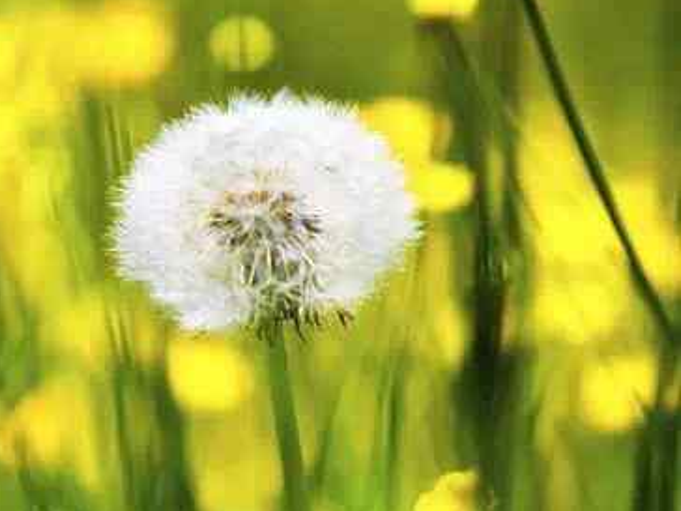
[request] What is the Euclidean distance between the dandelion seed @ (264, 216) and the out-of-focus yellow blossom @ (4, 60)?
A. 213 millimetres B. 105 millimetres C. 434 millimetres D. 51 millimetres
[reply] D. 51 millimetres
[request] what depth is the spot at (627, 145) at
A. 1009 millimetres B. 473 millimetres C. 104 millimetres D. 221 millimetres
[reply] B. 473 millimetres
[request] How far away from the viewer does the out-of-focus yellow blossom @ (4, 60) sit?
A. 302 millimetres B. 456 millimetres
[reply] B. 456 millimetres
